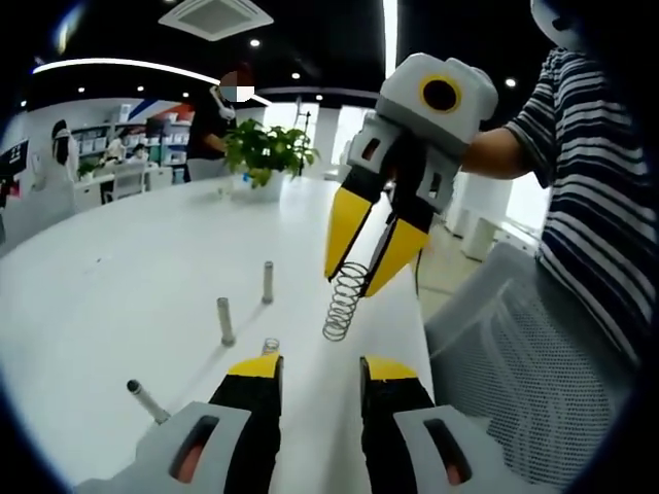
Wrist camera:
pixel <383, 313> to the small spring @ <270, 347> dist: 16.6 centimetres
the small spring @ <270, 347> camera distance: 21.2 centimetres
straight-line distance pixel <282, 297> to pixel <199, 241>: 25.6 centimetres
pixel <316, 372> or pixel <176, 167> in front: pixel <316, 372>
pixel <282, 297> vs pixel <199, 241> closest: pixel <282, 297>
nearer the camera, pixel <314, 173> or pixel <442, 375>: pixel <442, 375>
estimated 3D distance, pixel <316, 372> to pixel <442, 375>: 15.8 centimetres
